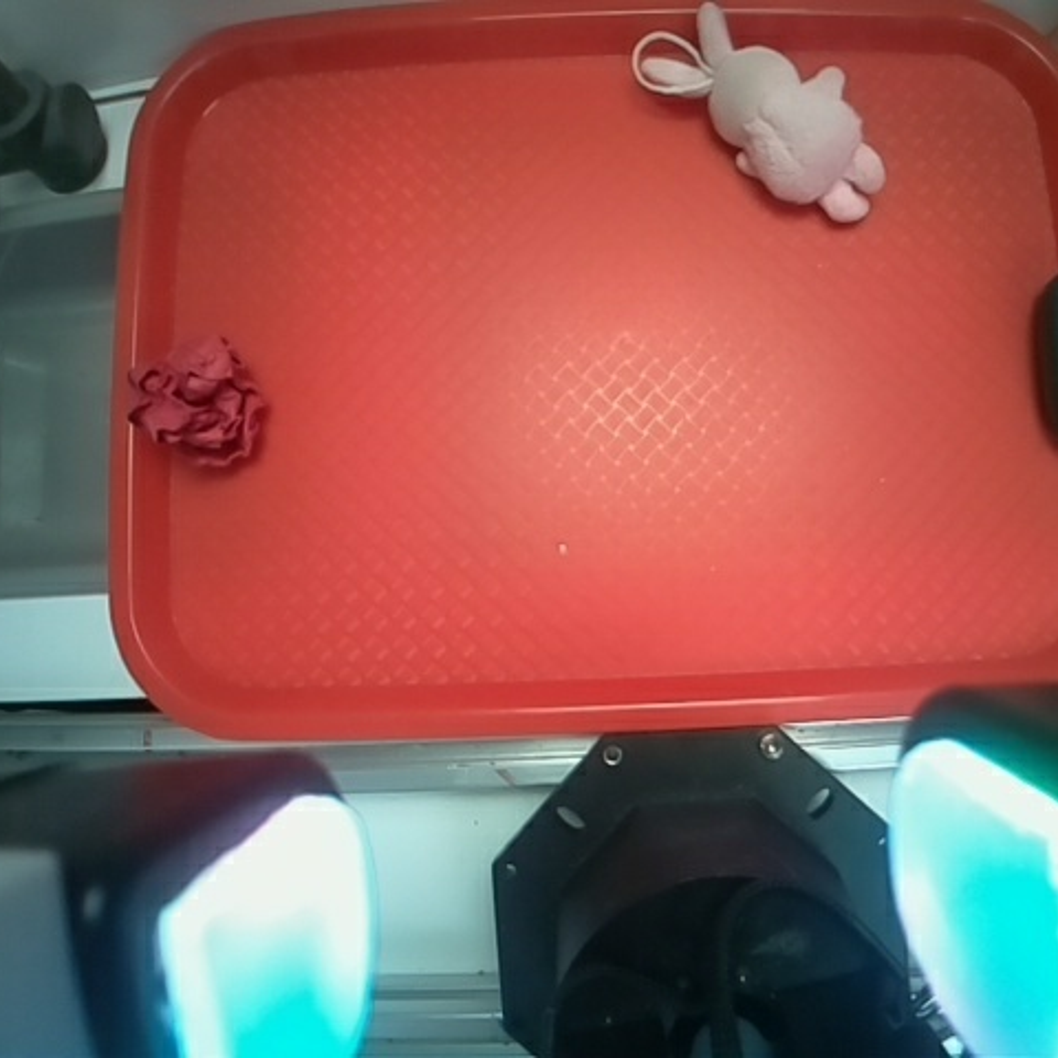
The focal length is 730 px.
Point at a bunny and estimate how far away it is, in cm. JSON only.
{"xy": [792, 133], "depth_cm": 26.3}
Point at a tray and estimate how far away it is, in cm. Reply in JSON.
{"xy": [629, 664], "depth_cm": 28.3}
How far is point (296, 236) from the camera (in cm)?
29.3
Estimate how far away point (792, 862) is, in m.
0.216
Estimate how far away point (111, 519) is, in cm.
27.6
